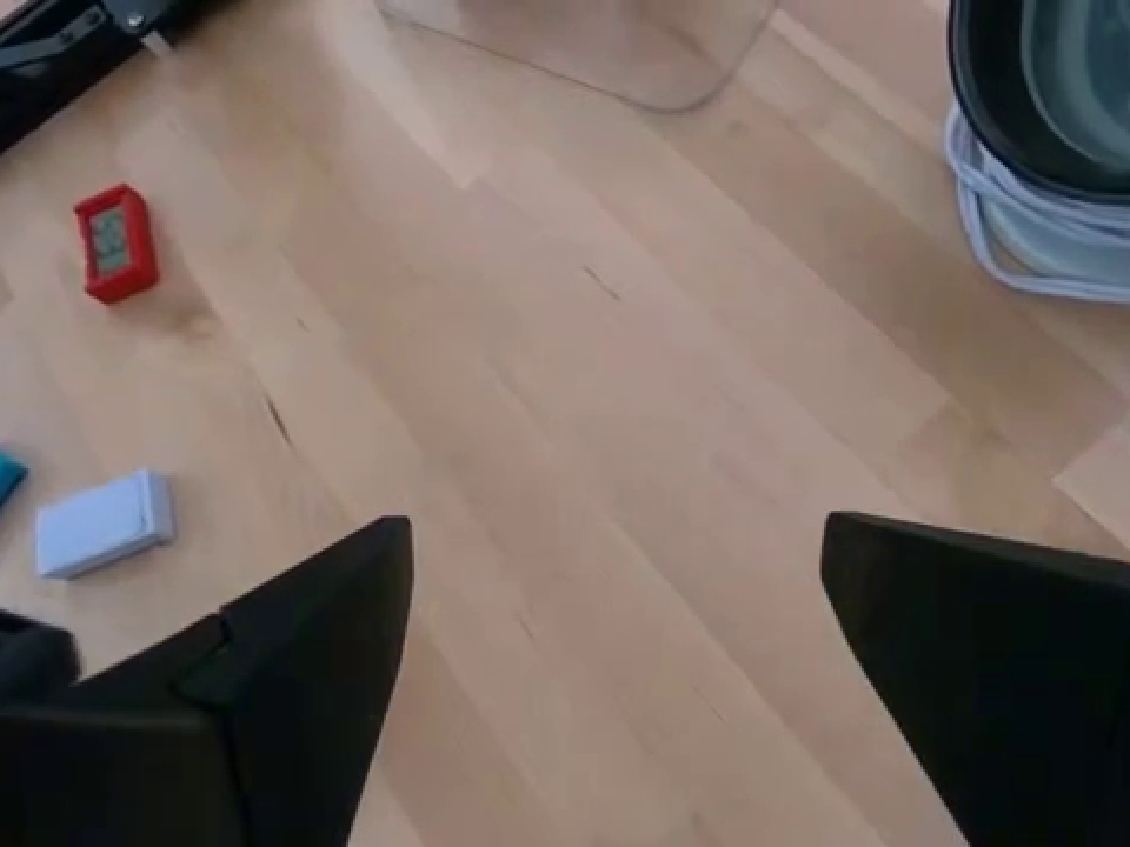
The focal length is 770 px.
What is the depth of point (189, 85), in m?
0.47
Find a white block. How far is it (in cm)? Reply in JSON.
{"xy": [104, 525], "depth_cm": 36.1}
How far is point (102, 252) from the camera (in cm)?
42.2
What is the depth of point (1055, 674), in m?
0.07
